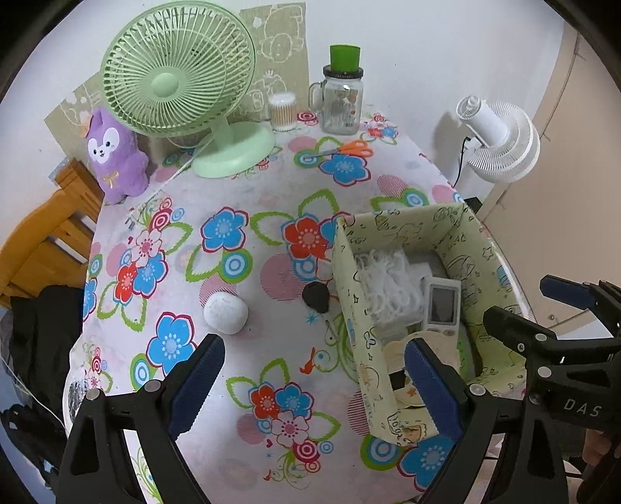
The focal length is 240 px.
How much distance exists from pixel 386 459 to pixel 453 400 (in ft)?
0.698

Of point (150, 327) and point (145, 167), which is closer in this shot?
point (150, 327)

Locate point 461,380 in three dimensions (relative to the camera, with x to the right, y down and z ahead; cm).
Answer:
(5.7, 4.3, 7.2)

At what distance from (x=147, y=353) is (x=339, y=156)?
0.441 meters

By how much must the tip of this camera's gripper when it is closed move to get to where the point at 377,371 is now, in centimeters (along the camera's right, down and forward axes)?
(4.5, 3.6, 2.2)

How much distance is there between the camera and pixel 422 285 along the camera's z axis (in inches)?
8.77

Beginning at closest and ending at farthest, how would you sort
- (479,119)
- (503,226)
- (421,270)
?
(421,270), (479,119), (503,226)

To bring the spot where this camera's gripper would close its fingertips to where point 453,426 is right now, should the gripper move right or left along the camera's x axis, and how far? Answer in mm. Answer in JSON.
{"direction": "right", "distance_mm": 48}

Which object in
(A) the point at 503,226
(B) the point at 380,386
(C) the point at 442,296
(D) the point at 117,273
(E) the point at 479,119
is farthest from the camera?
(A) the point at 503,226

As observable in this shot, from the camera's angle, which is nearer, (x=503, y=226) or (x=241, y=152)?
(x=241, y=152)

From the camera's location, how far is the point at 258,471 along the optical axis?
0.192m

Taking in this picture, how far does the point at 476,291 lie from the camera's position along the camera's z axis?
21.7 centimetres

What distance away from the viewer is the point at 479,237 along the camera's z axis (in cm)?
20.2

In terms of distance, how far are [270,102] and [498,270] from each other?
0.469 meters

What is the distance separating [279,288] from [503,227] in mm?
1383

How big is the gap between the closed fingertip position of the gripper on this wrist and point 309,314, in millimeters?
143

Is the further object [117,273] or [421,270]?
[117,273]

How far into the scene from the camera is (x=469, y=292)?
22.6cm

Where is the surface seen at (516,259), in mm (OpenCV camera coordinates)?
(1168, -66, 1001)

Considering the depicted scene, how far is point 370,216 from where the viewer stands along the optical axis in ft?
0.687

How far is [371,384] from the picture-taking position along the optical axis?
0.165 meters

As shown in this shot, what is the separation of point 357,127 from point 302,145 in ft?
0.387

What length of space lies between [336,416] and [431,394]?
0.178m

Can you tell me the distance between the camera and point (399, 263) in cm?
23.5

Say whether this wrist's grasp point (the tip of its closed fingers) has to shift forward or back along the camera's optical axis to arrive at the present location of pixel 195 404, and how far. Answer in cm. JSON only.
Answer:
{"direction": "back", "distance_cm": 5.4}

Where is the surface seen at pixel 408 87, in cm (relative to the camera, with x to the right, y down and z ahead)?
(26.0, -49.9, 46.8)

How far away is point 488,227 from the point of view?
115.1 centimetres
